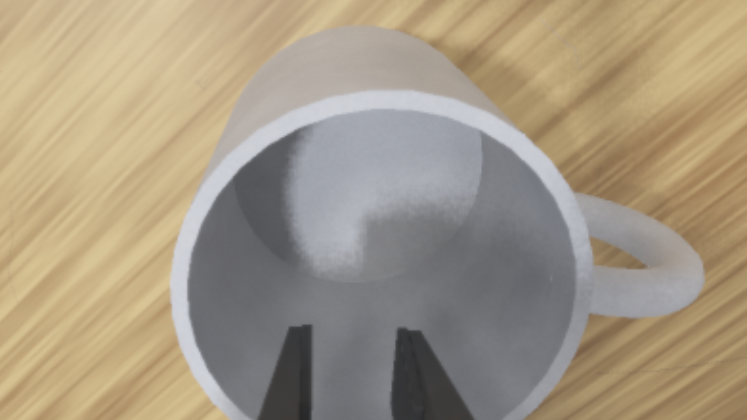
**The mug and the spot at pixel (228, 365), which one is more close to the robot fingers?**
The spot at pixel (228, 365).

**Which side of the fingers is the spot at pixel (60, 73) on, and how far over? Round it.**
Left: 8 cm.

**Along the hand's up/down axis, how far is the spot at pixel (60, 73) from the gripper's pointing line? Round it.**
Up: 4 cm.

